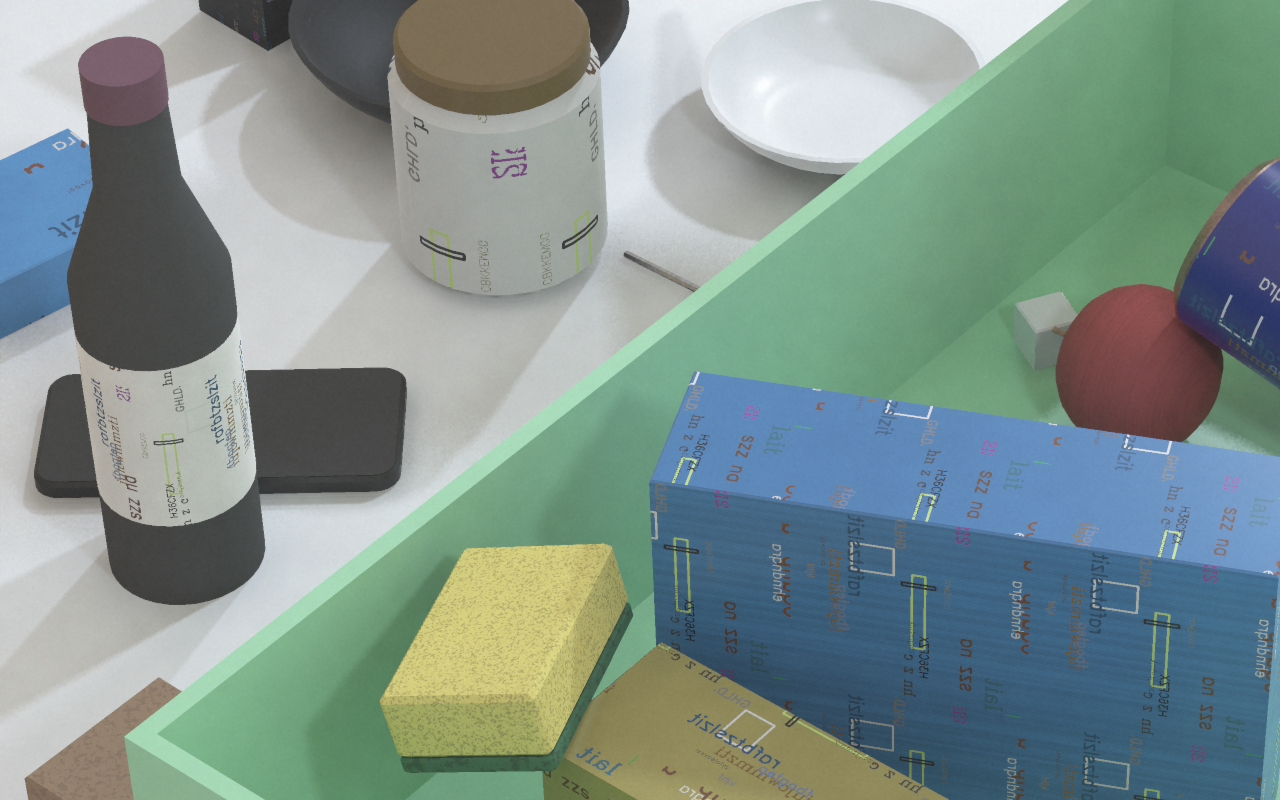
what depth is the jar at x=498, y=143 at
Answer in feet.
5.7 ft
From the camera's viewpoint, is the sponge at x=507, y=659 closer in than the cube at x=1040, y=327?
Yes
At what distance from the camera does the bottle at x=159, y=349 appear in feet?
5.1 ft
